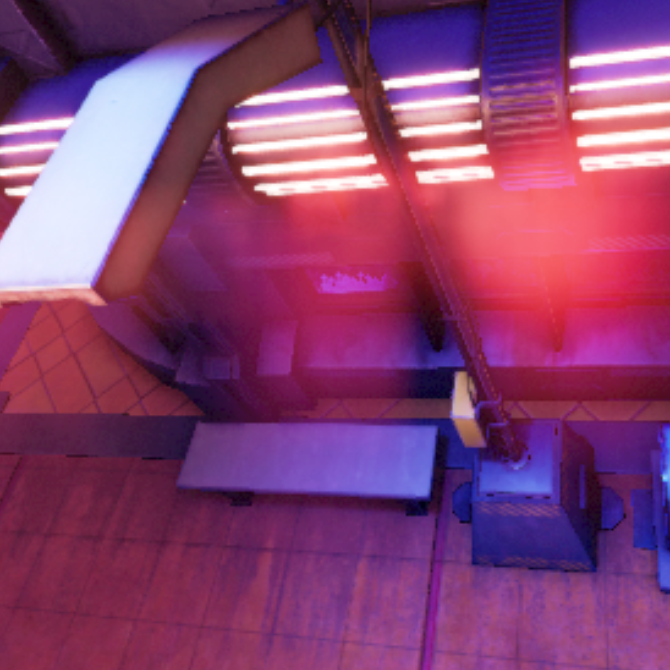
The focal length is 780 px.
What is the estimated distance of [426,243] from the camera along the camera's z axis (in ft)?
14.0

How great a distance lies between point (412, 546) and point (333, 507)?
0.89 meters

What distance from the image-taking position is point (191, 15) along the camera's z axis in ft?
14.9

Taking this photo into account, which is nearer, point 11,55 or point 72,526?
point 11,55

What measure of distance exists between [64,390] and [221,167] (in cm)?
658

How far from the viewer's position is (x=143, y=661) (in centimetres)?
798

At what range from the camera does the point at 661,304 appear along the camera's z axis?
7.01 meters

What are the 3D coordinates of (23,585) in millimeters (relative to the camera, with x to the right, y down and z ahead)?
(-3102, 2402, 8853)

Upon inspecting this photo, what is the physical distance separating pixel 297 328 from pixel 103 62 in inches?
152

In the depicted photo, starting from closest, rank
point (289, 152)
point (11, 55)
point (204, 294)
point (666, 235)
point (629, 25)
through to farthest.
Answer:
point (629, 25)
point (289, 152)
point (11, 55)
point (666, 235)
point (204, 294)

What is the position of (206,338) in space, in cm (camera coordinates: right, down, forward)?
(-122, -3, 787)

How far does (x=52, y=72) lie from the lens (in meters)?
5.02

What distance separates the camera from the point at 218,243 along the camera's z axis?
6586 millimetres

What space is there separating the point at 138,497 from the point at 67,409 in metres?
1.71

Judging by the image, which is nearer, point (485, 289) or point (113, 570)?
point (485, 289)

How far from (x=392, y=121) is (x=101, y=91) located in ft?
5.90

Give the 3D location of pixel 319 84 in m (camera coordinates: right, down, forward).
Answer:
(-0.09, -1.38, 4.10)

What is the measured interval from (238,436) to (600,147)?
5.16 metres

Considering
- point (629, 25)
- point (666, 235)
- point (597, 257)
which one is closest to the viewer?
point (629, 25)

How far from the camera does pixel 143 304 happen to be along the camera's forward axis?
7110mm

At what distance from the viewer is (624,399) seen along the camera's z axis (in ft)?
24.8

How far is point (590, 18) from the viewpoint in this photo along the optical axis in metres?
3.67

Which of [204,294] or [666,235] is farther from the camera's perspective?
[204,294]
